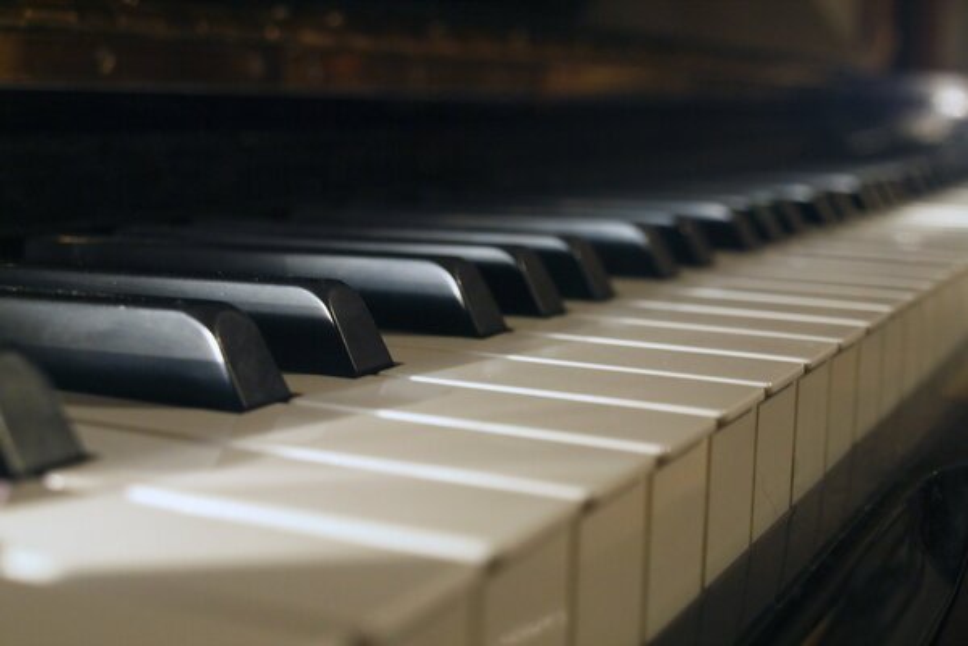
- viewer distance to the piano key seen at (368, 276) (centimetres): 32.9
